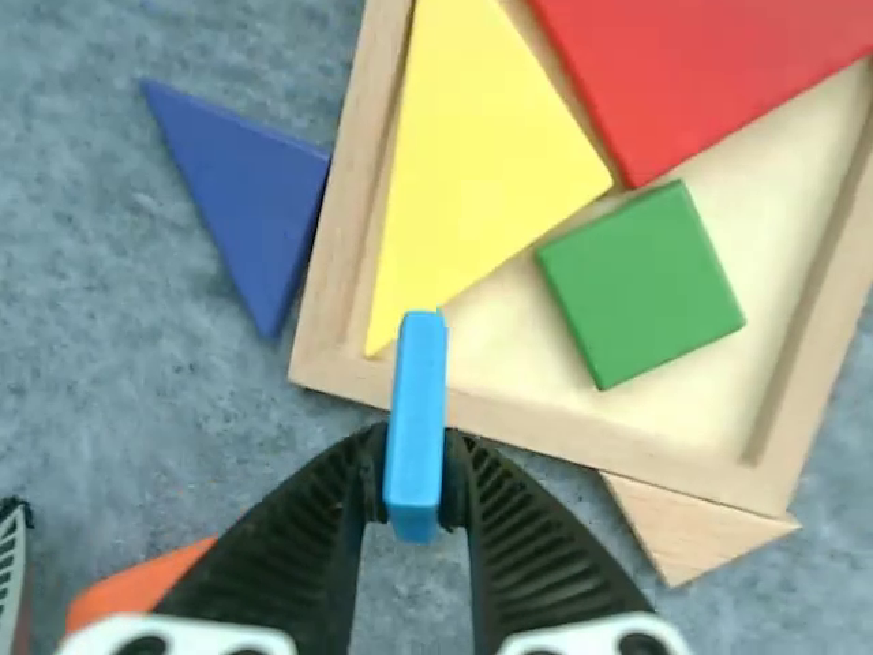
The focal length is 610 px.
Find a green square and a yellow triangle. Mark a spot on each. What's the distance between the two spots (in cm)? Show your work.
Green square: at (640, 283), depth ≈ 13.5 cm
Yellow triangle: at (471, 164), depth ≈ 13.4 cm
Difference across the image ≈ 4.5 cm
Depth difference = 13.5 - 13.4 = 0.1 cm
Distance = √(difference across the image² + depth difference²) = √(4.5² + 0.1²) = 4.5 cm
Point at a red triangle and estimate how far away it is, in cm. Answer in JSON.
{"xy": [682, 70], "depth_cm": 12.7}
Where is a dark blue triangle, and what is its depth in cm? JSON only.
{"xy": [247, 184], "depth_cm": 14.1}
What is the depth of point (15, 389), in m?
0.165
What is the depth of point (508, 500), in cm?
10.3
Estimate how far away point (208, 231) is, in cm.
15.3
